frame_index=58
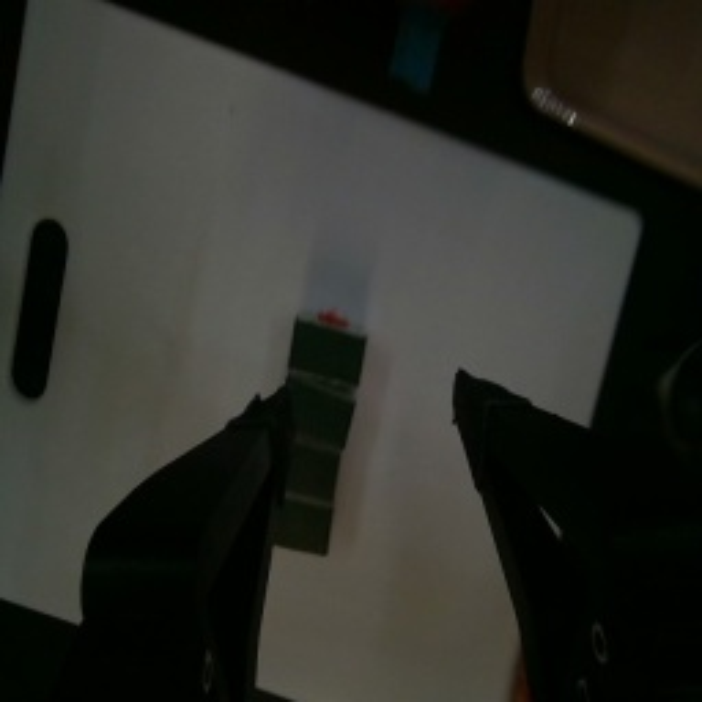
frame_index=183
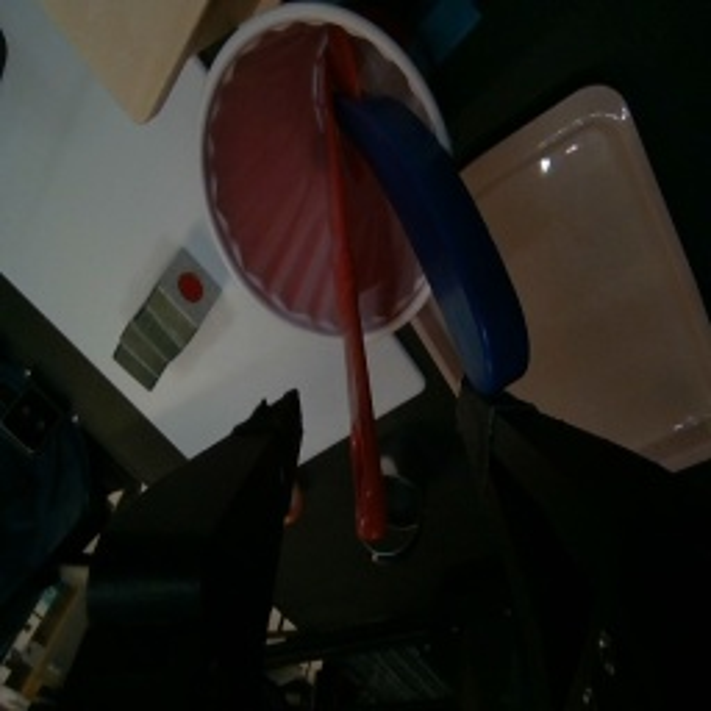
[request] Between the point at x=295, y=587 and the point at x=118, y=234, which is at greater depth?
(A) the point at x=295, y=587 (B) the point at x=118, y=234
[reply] (A) the point at x=295, y=587
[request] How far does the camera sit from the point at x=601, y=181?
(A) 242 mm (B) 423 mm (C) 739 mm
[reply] (A) 242 mm
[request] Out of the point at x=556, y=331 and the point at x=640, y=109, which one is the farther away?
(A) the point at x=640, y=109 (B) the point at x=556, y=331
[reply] (B) the point at x=556, y=331
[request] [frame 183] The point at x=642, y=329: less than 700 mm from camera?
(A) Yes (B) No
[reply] (A) Yes
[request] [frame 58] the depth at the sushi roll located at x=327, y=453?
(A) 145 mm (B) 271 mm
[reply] (B) 271 mm
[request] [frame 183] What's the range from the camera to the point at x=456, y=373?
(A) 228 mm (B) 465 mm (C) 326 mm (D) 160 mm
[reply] (C) 326 mm
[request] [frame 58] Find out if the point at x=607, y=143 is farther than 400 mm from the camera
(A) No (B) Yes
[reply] (A) No
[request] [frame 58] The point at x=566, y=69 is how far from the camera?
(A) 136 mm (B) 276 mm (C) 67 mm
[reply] (B) 276 mm
